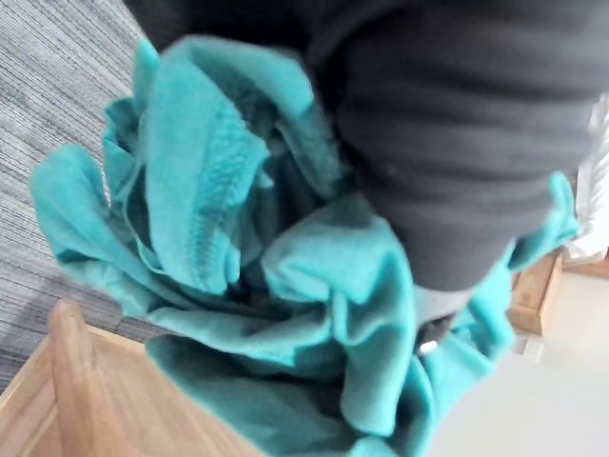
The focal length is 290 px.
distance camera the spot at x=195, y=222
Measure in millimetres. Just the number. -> 72
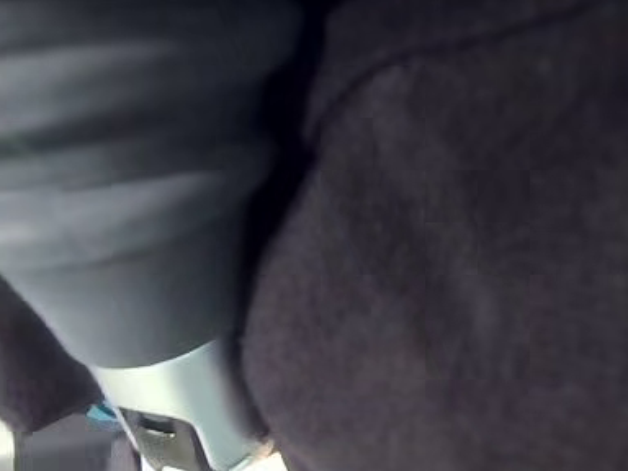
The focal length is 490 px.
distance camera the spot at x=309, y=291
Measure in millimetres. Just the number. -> 56
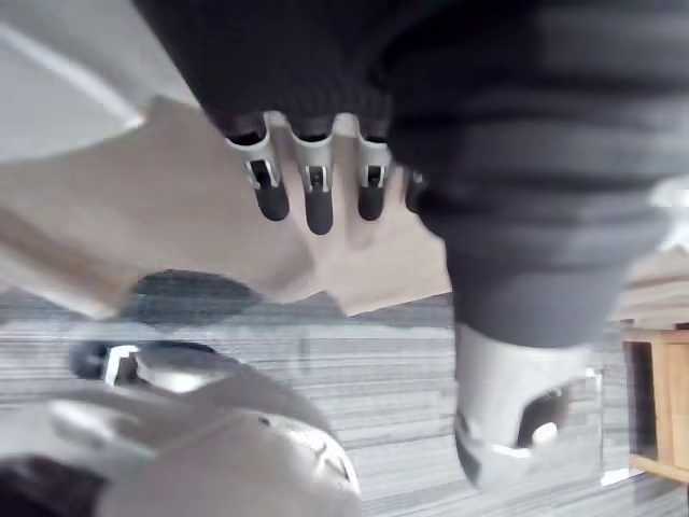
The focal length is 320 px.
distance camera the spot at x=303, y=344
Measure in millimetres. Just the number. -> 639
